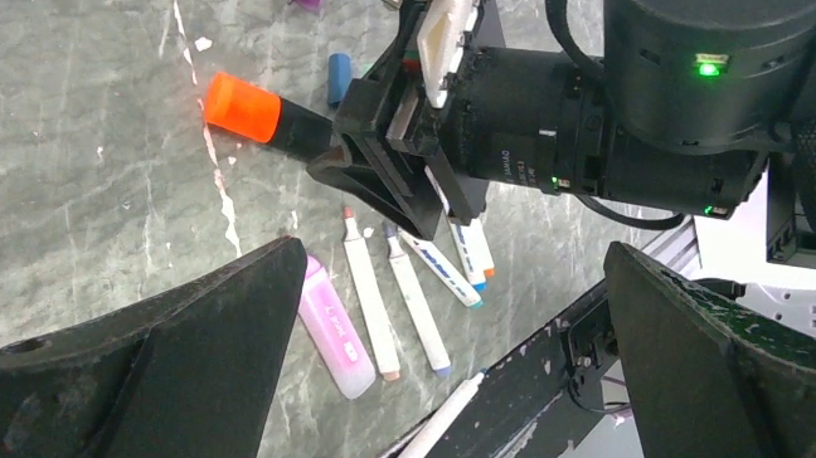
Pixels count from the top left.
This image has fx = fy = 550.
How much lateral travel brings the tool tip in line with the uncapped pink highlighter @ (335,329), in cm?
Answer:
left 7.3 cm
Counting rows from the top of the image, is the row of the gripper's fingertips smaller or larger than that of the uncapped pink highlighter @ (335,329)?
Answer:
smaller
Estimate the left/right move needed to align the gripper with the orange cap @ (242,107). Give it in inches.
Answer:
left 4.4 in
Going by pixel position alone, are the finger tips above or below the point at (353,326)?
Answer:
above
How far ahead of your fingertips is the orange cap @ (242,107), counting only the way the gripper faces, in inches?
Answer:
4.6 in
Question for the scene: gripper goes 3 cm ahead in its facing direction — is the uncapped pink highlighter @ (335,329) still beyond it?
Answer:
yes
